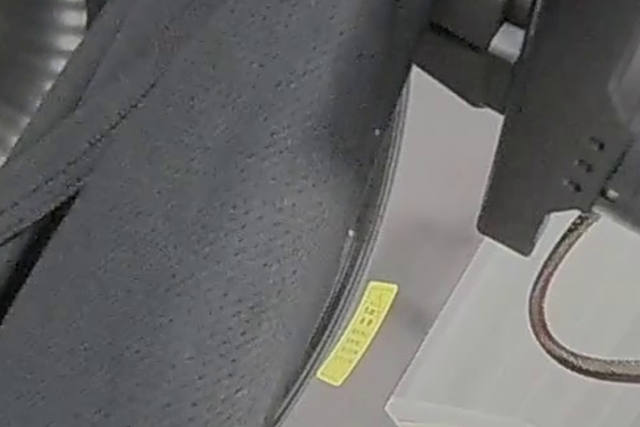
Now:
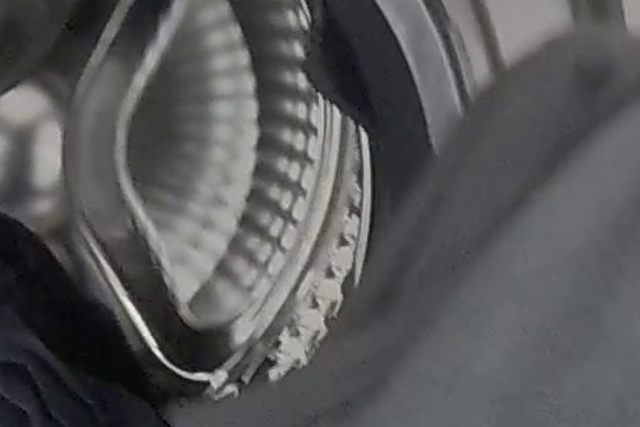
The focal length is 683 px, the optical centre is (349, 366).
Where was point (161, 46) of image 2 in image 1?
out of view
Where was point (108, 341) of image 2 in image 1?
out of view
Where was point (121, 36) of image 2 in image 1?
out of view
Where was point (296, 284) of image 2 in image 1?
hidden
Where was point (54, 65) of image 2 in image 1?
out of view
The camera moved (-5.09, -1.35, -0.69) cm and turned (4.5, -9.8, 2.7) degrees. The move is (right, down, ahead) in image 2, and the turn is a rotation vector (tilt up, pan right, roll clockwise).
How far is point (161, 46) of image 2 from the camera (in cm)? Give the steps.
In image 1: out of view, so can't triangulate
Depth ≈ 43.3 cm
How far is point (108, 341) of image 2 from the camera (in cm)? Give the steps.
In image 1: out of view, so can't triangulate
Depth ≈ 51.0 cm
